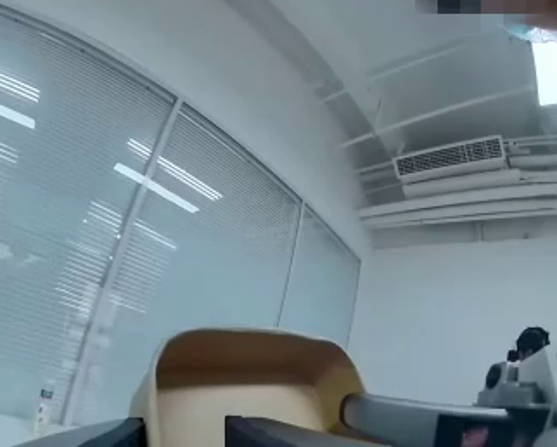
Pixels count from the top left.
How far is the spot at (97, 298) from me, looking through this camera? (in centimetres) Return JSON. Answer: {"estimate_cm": 79.2}
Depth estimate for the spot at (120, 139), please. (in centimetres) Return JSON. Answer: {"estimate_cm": 101.9}
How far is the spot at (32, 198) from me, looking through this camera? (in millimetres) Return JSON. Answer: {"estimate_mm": 681}
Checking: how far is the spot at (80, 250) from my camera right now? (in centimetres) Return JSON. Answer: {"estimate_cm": 78.7}
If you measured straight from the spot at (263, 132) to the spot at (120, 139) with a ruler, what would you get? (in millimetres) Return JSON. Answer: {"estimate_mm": 966}
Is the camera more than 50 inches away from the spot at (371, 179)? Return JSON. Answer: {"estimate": true}
